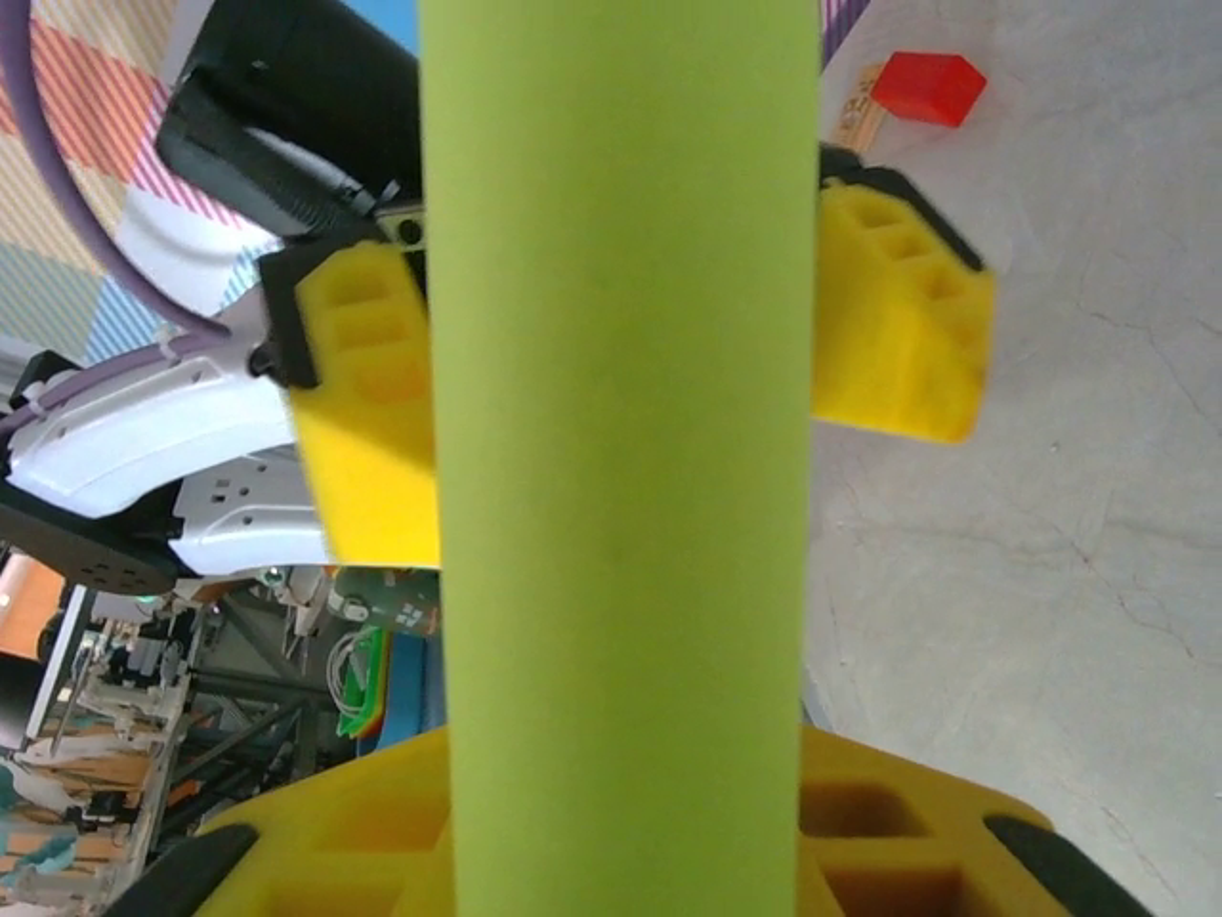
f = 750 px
[request] how long the red block at (923, 86) is?
[reply] ~6.3 cm
